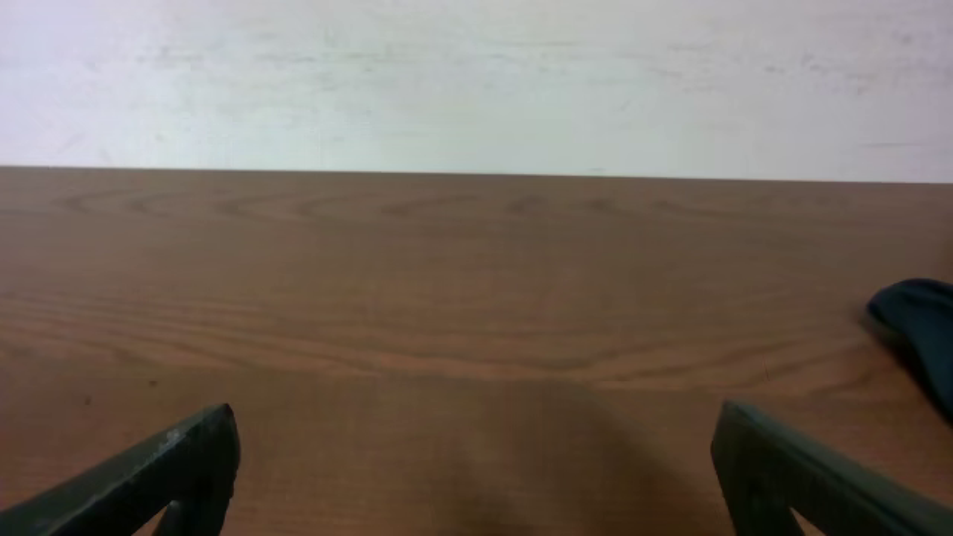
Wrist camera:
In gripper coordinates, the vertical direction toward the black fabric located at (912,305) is down.
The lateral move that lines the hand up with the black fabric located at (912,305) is 12 inches right.
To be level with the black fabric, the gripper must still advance 8 inches.
